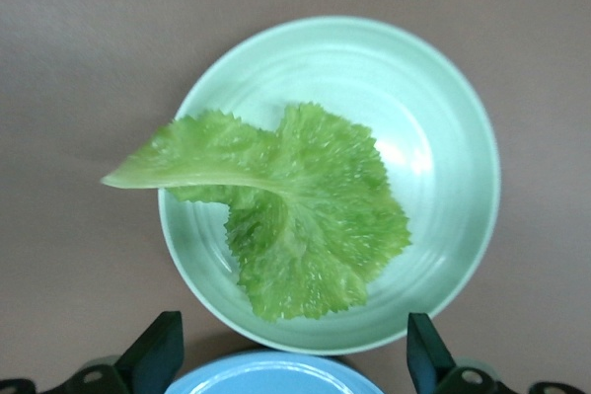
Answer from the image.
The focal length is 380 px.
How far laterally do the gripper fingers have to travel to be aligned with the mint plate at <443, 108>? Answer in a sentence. Compared with the fingertips, the mint plate at <443, 108> sits off to the side by 8.4 centimetres to the right.
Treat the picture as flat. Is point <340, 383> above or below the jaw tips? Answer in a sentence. In the picture, point <340, 383> is below the jaw tips.
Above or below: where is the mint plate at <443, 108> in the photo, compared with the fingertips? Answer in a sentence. In the photo, the mint plate at <443, 108> is above the fingertips.
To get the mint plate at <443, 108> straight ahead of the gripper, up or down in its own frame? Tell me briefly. It's up.
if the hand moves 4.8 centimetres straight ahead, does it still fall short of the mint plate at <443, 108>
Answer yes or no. Yes
